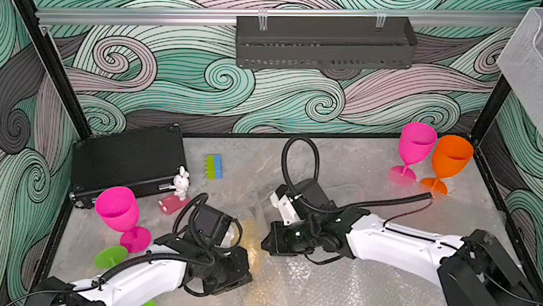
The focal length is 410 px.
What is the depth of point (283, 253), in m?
0.803
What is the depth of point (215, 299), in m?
0.904
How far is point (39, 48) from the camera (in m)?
1.020
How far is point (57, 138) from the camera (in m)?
1.130
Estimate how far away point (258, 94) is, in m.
1.164
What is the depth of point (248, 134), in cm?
127.6
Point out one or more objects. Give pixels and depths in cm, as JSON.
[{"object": "bubble wrapped orange glass", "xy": [451, 155], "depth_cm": 97.9}, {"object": "black ribbed case", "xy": [148, 158], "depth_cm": 119.7}]
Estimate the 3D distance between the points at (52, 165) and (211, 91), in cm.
47.0
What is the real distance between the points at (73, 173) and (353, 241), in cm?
77.8
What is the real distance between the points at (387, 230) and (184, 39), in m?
0.713
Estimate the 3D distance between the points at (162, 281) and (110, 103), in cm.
76.9
